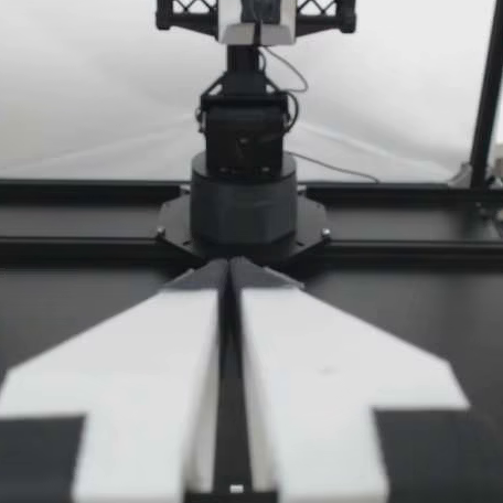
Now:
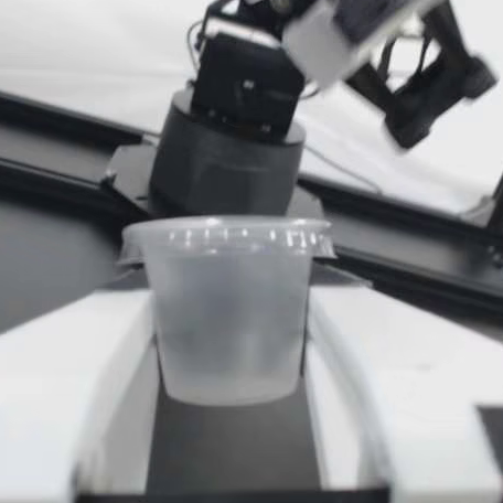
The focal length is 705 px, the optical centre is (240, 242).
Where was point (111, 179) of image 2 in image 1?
[162, 233]
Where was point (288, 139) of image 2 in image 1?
[284, 173]
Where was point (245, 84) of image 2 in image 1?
[241, 141]
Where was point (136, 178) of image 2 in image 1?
[180, 226]
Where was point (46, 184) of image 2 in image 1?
[117, 249]
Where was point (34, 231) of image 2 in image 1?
[116, 286]
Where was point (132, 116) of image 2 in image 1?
[171, 166]
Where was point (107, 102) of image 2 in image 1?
[148, 159]
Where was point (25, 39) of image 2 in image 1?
[74, 127]
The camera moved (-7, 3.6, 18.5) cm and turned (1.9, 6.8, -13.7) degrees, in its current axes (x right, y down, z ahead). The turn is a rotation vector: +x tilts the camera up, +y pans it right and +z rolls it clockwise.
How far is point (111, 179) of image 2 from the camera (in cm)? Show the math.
Same point in image 1: (162, 233)
Lens distortion: small
Without the rotation = (162, 233) rotated by (-1.9, -6.8, 13.7) degrees = (78, 228)
Shift in y = 228 - 179 = 49 px
Pixels from centre = 228 - 242 = -14 px
Depth = (focal length * move down - pixels from centre * move ahead) / shift = (705 * 3.6 - (-14) * 18.5) / 49 = (2538 - (-259)) / 49 = 2797 / 49 = 57.1 cm
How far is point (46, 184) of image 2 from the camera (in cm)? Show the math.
Same point in image 1: (117, 249)
Lens distortion: small
Without the rotation = (117, 249) rotated by (-1.9, -6.8, 13.7) degrees = (28, 232)
Shift in y = 232 - 184 = 48 px
Pixels from centre = 232 - 242 = -10 px
Depth = (focal length * move down - pixels from centre * move ahead) / shift = (705 * 3.6 - (-10) * 18.5) / 48 = (2538 - (-185)) / 48 = 2723 / 48 = 56.7 cm
